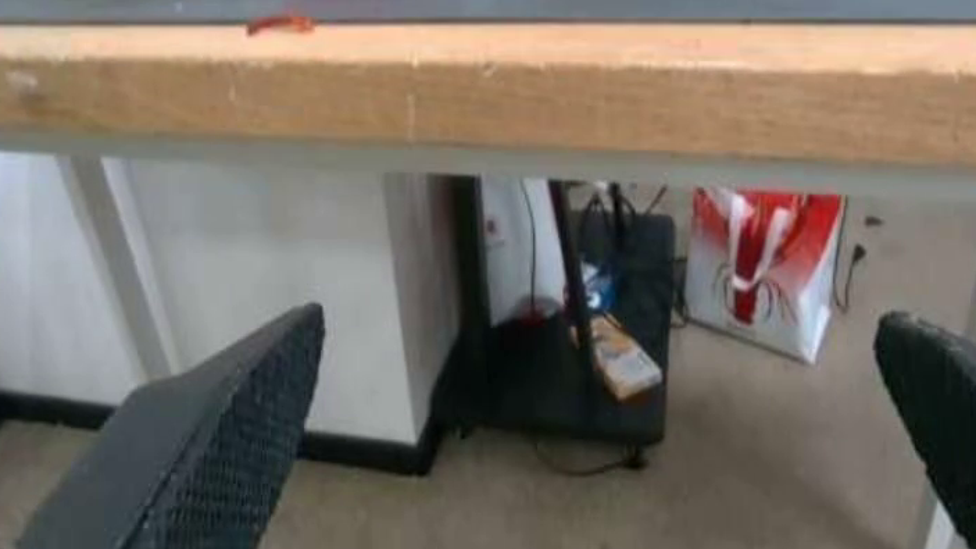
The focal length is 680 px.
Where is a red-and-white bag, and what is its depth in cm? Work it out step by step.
Pixel: (761, 243)
Edge pixels: (687, 262), (833, 280)
Apparent size = √((833 − 687)² + (280 − 262)²) = 147 px
Physical size ≈ 28.7 cm
Distance = focal length × physical size / apparent size = 680 × 28.7 / 147 = 132.8 cm
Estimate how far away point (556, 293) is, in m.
1.26
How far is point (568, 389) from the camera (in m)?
1.20
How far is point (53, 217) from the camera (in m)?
1.12
